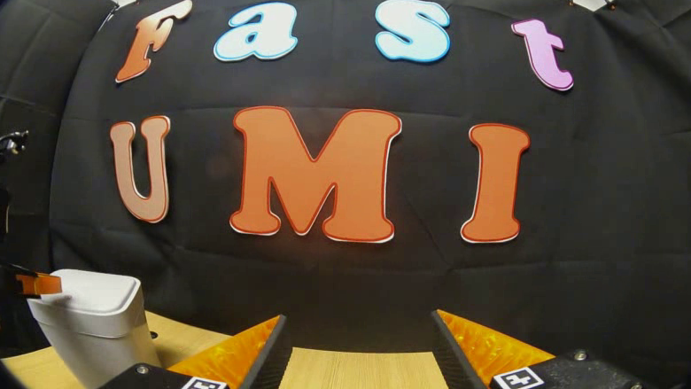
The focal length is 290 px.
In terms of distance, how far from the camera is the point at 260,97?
1.961 ft

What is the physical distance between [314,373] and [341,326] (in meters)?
0.151

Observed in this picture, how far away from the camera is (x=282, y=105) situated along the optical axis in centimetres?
59.3

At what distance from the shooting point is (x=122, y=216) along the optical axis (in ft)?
2.031

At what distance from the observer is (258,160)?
1.924 ft

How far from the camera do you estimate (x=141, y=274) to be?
2.065 ft

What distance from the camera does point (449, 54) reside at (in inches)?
23.03

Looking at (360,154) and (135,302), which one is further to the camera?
(360,154)

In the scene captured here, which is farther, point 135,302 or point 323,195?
point 323,195

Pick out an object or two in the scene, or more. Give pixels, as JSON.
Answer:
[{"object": "bin", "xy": [95, 330]}]

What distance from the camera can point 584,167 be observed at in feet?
1.832

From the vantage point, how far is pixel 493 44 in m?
0.583

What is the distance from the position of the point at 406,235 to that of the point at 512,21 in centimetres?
76.6

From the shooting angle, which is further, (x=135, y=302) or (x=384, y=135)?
(x=384, y=135)

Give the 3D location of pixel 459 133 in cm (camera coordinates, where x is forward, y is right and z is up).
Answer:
(57.1, 24.6, 15.0)

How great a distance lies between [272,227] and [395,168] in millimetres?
295

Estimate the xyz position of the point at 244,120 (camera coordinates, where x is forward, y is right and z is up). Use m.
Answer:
(0.585, -0.223, 0.186)

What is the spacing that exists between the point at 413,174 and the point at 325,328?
18.02 inches
